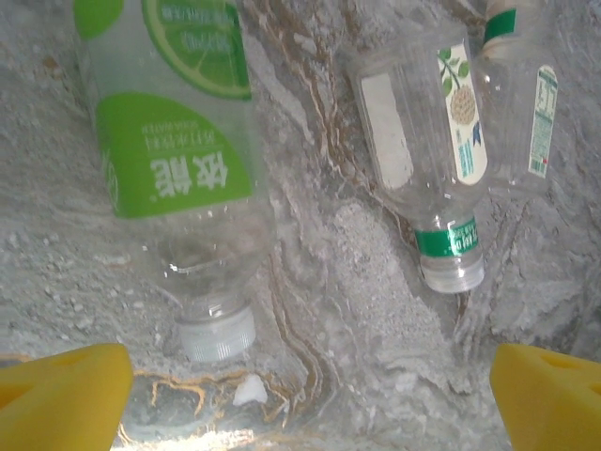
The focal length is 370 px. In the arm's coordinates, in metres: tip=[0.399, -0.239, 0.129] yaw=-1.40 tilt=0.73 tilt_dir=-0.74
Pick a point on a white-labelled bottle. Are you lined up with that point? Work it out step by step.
White-labelled bottle: at (423, 160)
Going straight down, the gripper lands at: (212, 309)
Offset right in the picture ≈ 0.120 m
Offset up in the picture ≈ 0.069 m
Picture right, in the arm's axes = (cos(yaw), sin(yaw)) = (cos(-1.40), sin(-1.40)) = (0.170, -0.985)
Picture up, in the arm's axes = (-sin(yaw), cos(yaw)) = (0.985, 0.170)
Move = offset right * picture right + offset up * picture up = 0.120 * (0.170, -0.985) + 0.069 * (0.985, 0.170) = (0.088, -0.106) m
Target = tip + move = (0.399, -0.239) + (0.088, -0.106) = (0.487, -0.345) m
Distance to move = sqrt(0.088^2 + (-0.106)^2) = 0.138 m
Lined up (within 0.02 m)? 0.138 >= 0.02, so no
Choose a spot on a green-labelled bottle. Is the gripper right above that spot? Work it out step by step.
Green-labelled bottle: at (174, 141)
Going straight down, the gripper lands at: (212, 309)
Offset right in the picture ≈ -0.019 m
Offset up in the picture ≈ 0.063 m
Picture right, in the arm's axes = (cos(yaw), sin(yaw)) = (cos(-1.40), sin(-1.40)) = (0.170, -0.985)
Picture up, in the arm's axes = (-sin(yaw), cos(yaw)) = (0.985, 0.170)
Move = offset right * picture right + offset up * picture up = -0.019 * (0.170, -0.985) + 0.063 * (0.985, 0.170) = (0.059, 0.029) m
Target = tip + move = (0.399, -0.239) + (0.059, 0.029) = (0.458, -0.210) m
Distance to move = sqrt(0.059^2 + 0.029^2) = 0.066 m
Lined up (within 0.02 m)? 0.066 >= 0.02, so no
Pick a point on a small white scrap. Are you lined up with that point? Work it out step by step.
Small white scrap: at (246, 390)
Going straight down, the gripper lands at: (212, 309)
Offset right in the picture ≈ 0.035 m
Offset up in the picture ≈ -0.060 m
Picture right, in the arm's axes = (cos(yaw), sin(yaw)) = (cos(-1.40), sin(-1.40)) = (0.170, -0.985)
Picture up, in the arm's axes = (-sin(yaw), cos(yaw)) = (0.985, 0.170)
Move = offset right * picture right + offset up * picture up = 0.035 * (0.170, -0.985) + (-0.060) * (0.985, 0.170) = (-0.053, -0.045) m
Target = tip + move = (0.399, -0.239) + (-0.053, -0.045) = (0.346, -0.284) m
Distance to move = sqrt((-0.053)^2 + (-0.045)^2) = 0.070 m
Lined up (within 0.02 m)? 0.070 >= 0.02, so no
